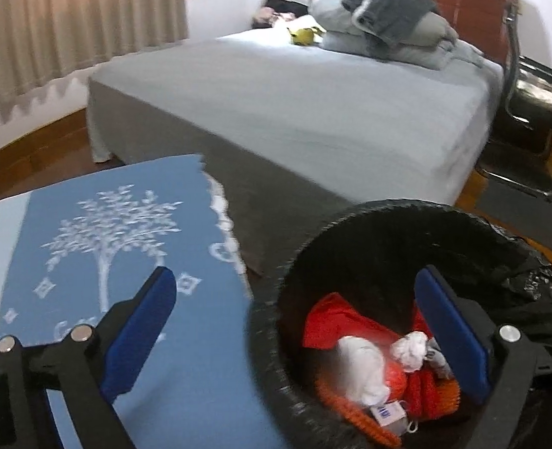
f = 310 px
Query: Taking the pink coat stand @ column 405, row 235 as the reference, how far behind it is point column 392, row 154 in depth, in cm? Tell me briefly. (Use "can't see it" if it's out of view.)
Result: can't see it
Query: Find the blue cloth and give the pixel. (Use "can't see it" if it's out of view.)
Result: column 104, row 260
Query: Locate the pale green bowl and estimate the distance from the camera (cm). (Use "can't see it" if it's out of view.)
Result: can't see it
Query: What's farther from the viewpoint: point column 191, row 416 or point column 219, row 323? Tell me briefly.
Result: Point column 219, row 323 is deeper.
